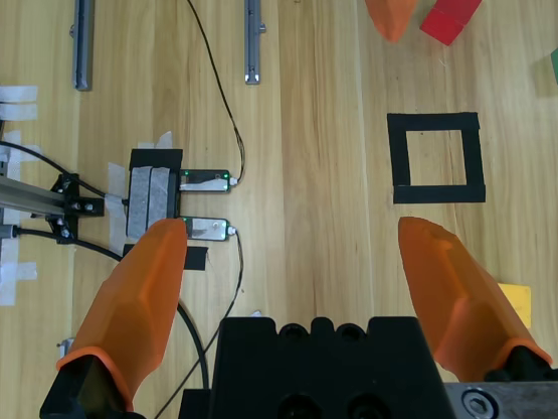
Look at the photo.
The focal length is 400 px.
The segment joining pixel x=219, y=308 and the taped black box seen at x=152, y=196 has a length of 13.6 cm.
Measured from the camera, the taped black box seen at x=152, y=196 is 40.7 cm away.
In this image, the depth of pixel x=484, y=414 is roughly 7.5 cm.
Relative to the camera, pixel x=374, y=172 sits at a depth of 43.4 cm.
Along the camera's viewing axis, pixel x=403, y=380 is 6.9 cm out.
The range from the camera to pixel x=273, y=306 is 41.5 cm.
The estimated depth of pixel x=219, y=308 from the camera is 41.4 cm.
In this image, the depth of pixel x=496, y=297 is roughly 10.1 cm.
